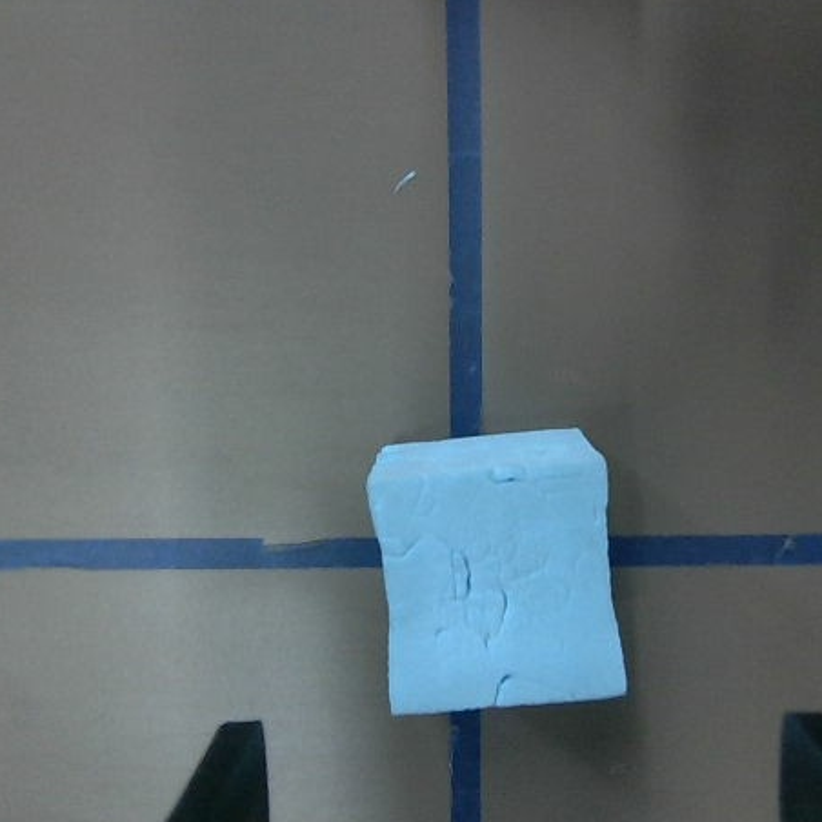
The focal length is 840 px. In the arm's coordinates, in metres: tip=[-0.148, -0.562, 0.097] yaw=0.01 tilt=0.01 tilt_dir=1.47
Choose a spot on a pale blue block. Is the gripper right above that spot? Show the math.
Pale blue block: pixel (490, 521)
Spot straight below the gripper: (504, 644)
Gap right in the picture ≈ -0.003 m
Gap up in the picture ≈ 0.031 m
Picture right, in the arm's axes = (cos(yaw), sin(yaw)) = (cos(0.01), sin(0.01)) = (1.000, 0.010)
Picture up, in the arm's axes = (-sin(yaw), cos(yaw)) = (-0.010, 1.000)
Move = gap right · picture right + gap up · picture up = -0.003 · (1.000, 0.010) + 0.031 · (-0.010, 1.000) = (-0.003, 0.031) m
Goal = tip + move = (-0.148, -0.562) + (-0.003, 0.031) = (-0.151, -0.531) m
Distance to move = √((-0.003)² + 0.031²) = 0.031 m
Lined up (within 0.02 m)? 0.031 ≥ 0.02, so no
